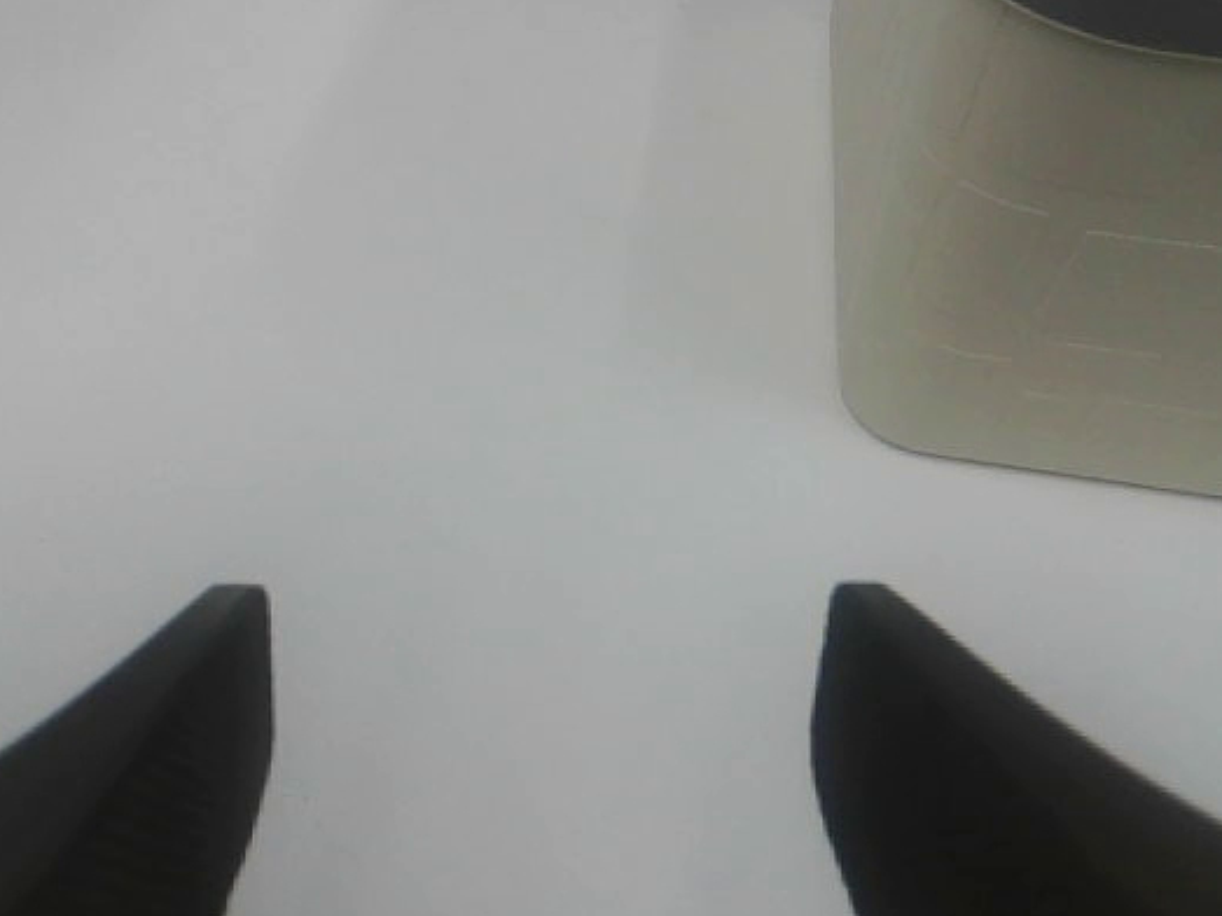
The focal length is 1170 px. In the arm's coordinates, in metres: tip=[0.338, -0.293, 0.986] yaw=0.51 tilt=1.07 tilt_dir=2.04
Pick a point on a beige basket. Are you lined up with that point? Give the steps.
Beige basket: pixel (1059, 241)
Spot straight below the gripper: below the picture
Offset right in the picture ≈ 0.161 m
Offset up in the picture ≈ 0.189 m
Picture right, in the arm's axes = (cos(yaw), sin(yaw)) = (cos(0.51), sin(0.51)) = (0.873, 0.488)
Picture up, in the arm's axes = (-sin(yaw), cos(yaw)) = (-0.488, 0.873)
Move = offset right * picture right + offset up * picture up = 0.161 * (0.873, 0.488) + 0.189 * (-0.488, 0.873) = (0.048, 0.244) m
Goal = tip + move = (0.338, -0.293) + (0.048, 0.244) = (0.386, -0.049) m
Length of the move = sqrt(0.048^2 + 0.244^2) = 0.249 m
Lined up (within 0.02 m)? 0.249 >= 0.02, so no
